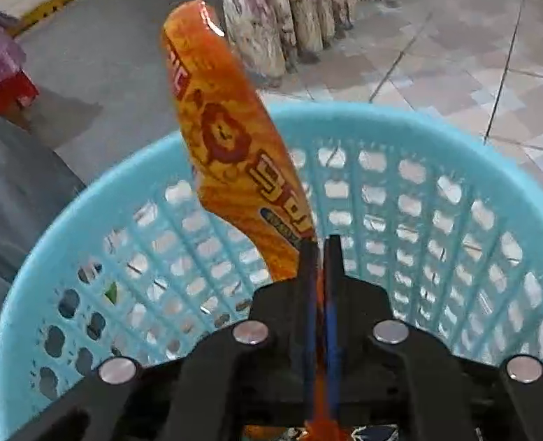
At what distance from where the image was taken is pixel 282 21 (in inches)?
40.67

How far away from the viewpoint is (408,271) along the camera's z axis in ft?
0.89

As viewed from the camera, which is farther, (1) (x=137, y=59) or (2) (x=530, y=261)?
(1) (x=137, y=59)

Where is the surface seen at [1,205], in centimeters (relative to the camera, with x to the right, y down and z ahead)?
(-21.8, -0.1, 29.9)

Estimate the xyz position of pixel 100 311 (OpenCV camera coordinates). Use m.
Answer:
(-0.097, 0.055, 0.230)

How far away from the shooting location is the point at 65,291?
0.689 feet

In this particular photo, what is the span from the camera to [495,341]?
0.20 metres

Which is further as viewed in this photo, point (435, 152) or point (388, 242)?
point (388, 242)

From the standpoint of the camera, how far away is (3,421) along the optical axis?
0.458 ft

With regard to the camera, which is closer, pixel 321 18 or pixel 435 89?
pixel 435 89

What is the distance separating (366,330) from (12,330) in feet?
0.55

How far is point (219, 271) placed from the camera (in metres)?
0.29

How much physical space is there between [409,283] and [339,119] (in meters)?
0.13

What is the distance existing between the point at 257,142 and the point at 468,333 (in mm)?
189

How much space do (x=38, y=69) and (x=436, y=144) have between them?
202.1cm

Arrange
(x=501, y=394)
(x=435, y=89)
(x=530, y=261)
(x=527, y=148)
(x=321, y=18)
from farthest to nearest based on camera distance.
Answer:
(x=321, y=18), (x=435, y=89), (x=527, y=148), (x=530, y=261), (x=501, y=394)

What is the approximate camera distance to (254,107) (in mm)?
116

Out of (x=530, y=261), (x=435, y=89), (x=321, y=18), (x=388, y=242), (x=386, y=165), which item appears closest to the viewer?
(x=530, y=261)

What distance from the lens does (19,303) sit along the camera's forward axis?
0.596 feet

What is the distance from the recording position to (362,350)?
84mm

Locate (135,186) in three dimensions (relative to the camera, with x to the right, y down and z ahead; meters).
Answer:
(-0.076, -0.017, 0.233)

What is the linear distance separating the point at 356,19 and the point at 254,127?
141.0cm
